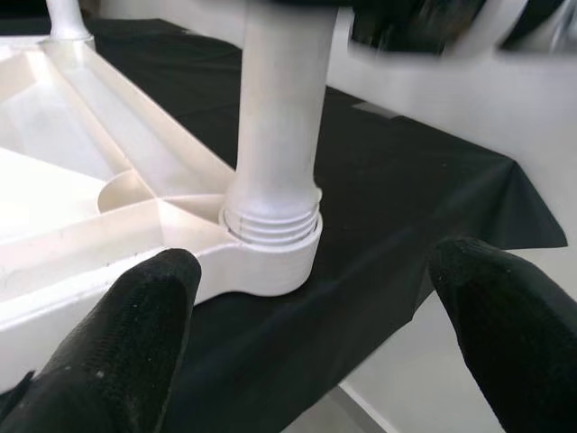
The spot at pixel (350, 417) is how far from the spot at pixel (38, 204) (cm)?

Roughly 87.3 cm

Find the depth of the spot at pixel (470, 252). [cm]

Roughly 8.9 cm

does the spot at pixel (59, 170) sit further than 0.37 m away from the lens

No

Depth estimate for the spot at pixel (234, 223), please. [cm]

Roughly 19.4 cm

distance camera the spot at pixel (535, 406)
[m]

Roughly 0.064 m

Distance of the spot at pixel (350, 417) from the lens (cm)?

Roughly 87.4 cm

